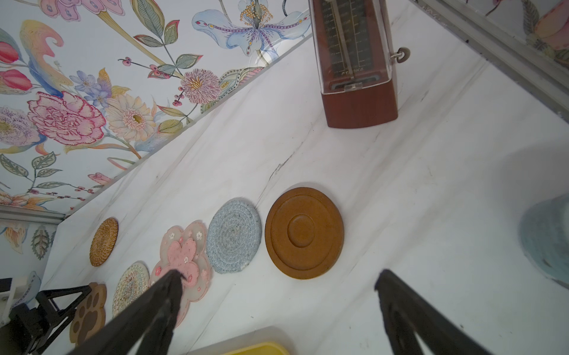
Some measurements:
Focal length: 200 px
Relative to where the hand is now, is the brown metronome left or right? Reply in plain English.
I'm going with right.
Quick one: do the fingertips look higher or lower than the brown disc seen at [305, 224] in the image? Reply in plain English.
In the image, the fingertips appear lower than the brown disc seen at [305, 224].
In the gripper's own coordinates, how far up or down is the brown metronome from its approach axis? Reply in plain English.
It's 11.0 centimeters up.
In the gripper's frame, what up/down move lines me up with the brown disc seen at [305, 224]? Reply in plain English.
You'd move 9.5 centimeters down.
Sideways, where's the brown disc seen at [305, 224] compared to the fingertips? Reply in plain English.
4.1 centimeters right, more or less.
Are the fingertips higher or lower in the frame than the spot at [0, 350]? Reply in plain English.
In the frame, the fingertips appear higher than the spot at [0, 350].
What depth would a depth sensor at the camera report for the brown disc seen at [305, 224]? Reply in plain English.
26.5 centimeters.
